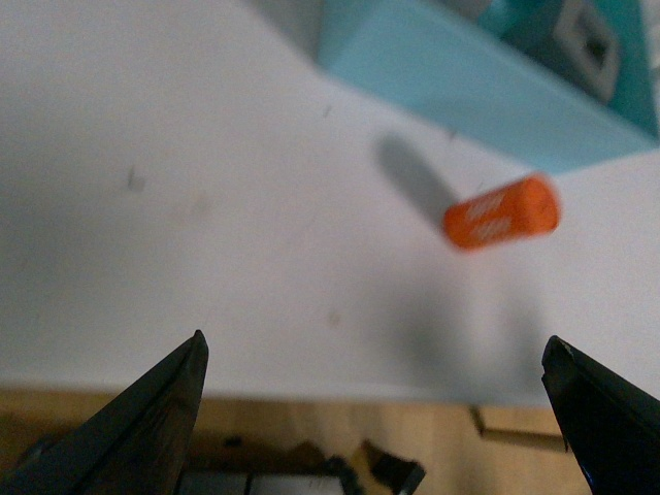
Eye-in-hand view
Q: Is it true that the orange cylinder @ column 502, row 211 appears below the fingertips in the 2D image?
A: no
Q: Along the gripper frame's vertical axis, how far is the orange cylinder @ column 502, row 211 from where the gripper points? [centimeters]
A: 5.6 down
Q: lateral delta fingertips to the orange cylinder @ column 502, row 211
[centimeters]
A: 12.0 right
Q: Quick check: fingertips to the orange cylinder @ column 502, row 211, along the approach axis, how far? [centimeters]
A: 20.2
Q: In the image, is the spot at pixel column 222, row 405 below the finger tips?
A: yes
